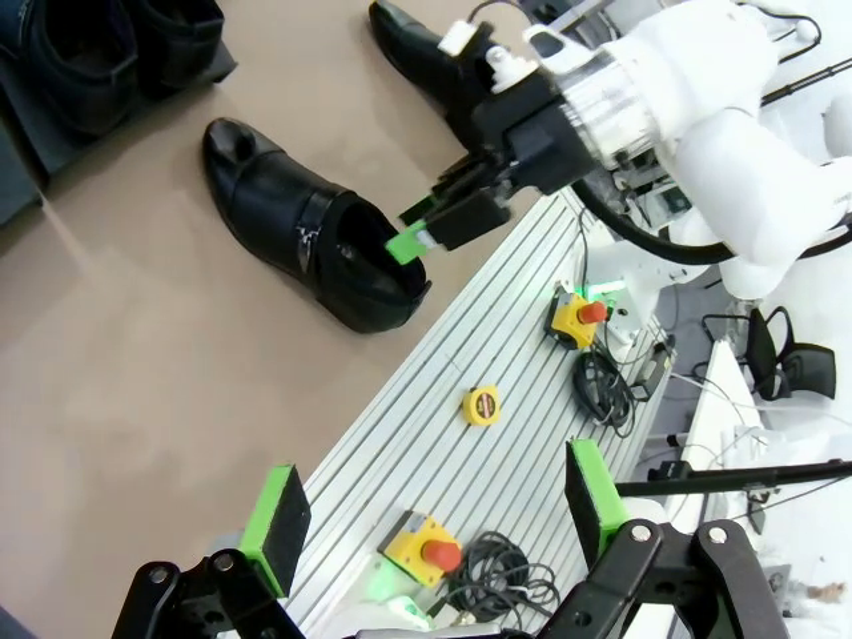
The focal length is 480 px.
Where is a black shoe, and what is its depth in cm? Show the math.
Location: (306, 225)
Opposite edges: (275, 266), (337, 185)
Apparent span = sqrt((337 - 275)^2 + (266 - 185)^2) = 102 px
True span: about 9.4 cm
Distance from the camera = focal length * true span / apparent span = 480 * 9.4 / 102 = 44.2 cm
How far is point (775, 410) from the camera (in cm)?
244.2
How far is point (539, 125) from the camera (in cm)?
31.8
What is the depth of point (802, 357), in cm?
237.7
